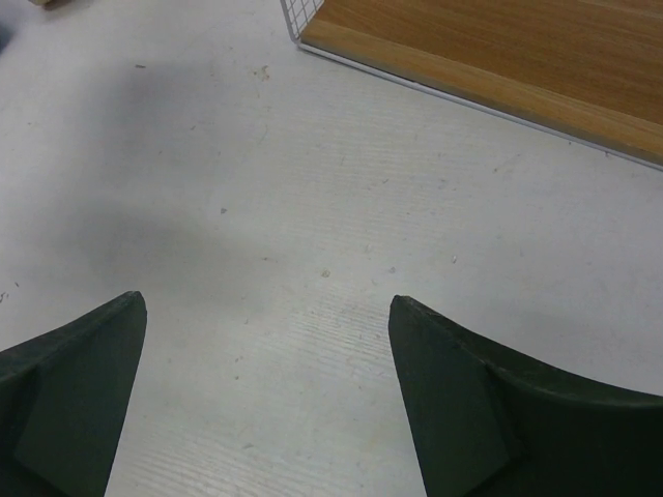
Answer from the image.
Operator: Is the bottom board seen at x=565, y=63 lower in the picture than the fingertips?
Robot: No.
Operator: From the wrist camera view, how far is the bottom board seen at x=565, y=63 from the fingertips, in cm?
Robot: 27.9 centimeters.
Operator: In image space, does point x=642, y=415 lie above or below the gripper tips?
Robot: Below.
